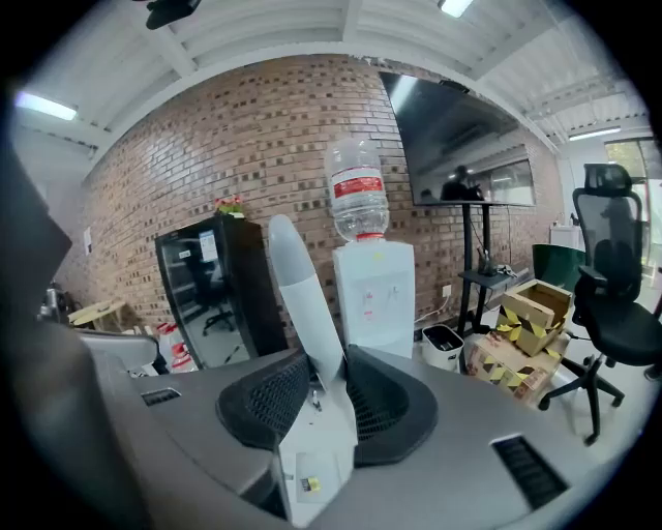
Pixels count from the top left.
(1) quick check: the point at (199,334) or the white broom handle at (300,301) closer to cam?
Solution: Closer: the white broom handle at (300,301)
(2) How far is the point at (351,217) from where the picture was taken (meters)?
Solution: That's 0.612 meters.
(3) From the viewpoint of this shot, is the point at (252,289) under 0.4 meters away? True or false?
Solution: false
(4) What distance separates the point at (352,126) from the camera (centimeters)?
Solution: 84.4 centimeters, roughly.
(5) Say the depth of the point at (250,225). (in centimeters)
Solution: Looks like 74.7 centimeters.
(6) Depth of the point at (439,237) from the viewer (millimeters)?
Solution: 1021 millimeters.
